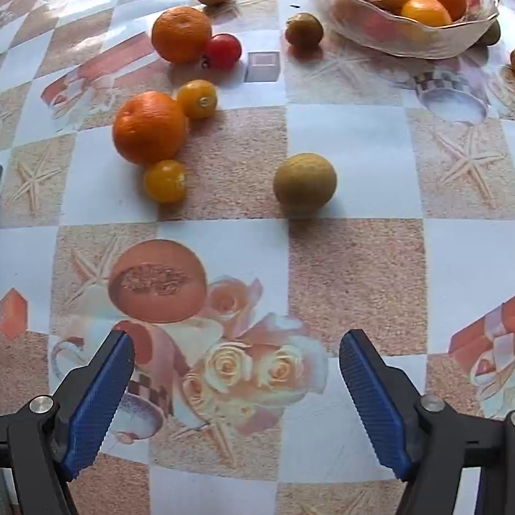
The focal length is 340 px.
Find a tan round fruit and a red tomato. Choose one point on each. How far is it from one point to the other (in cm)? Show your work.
Tan round fruit: pixel (304, 179), depth ≈ 13.4 cm
Red tomato: pixel (223, 51), depth ≈ 16.6 cm
Offset in the image plane ≈ 8.8 cm
Depth offset = 16.6 - 13.4 = 3.2 cm
Total distance = sqrt(offset in the image plane^2 + depth offset^2) = sqrt(8.8^2 + 3.2^2) = 9.4 cm
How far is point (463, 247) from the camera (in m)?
0.137
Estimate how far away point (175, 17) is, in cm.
15.9
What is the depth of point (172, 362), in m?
0.152
